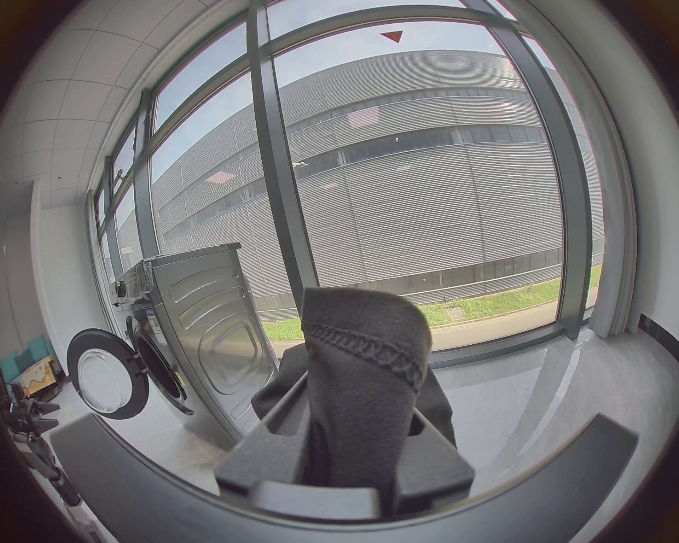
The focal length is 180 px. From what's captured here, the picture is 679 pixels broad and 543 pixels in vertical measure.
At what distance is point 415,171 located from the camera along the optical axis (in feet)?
2.31

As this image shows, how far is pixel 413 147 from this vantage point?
0.67 meters

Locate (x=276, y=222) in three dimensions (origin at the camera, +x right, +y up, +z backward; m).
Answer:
(-0.275, 0.213, -0.767)

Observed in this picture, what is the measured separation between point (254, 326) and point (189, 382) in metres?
0.35

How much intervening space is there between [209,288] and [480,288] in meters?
1.16

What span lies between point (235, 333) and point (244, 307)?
113 mm

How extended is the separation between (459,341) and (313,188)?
1.11 metres

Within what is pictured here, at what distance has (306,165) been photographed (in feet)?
2.59

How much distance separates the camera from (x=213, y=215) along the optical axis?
99.1 cm

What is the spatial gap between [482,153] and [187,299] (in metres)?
1.27

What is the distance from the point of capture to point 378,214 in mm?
785

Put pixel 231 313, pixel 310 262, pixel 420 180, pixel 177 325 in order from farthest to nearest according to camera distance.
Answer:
1. pixel 310 262
2. pixel 420 180
3. pixel 231 313
4. pixel 177 325

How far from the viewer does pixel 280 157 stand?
0.75 metres

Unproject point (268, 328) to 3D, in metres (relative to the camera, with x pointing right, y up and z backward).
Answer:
(-0.430, -0.352, -1.058)

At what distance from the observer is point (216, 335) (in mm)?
525

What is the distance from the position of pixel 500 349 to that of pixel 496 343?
0.170 feet

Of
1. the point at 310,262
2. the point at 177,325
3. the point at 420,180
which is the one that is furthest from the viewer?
the point at 310,262

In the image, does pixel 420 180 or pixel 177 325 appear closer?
pixel 177 325

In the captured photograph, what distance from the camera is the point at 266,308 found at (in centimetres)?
103.2

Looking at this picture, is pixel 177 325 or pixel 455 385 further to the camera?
pixel 455 385

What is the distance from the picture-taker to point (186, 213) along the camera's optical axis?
41.60 inches

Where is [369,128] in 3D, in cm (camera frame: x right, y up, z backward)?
(13.5, 63.1, -68.3)

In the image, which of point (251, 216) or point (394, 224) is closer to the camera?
point (394, 224)
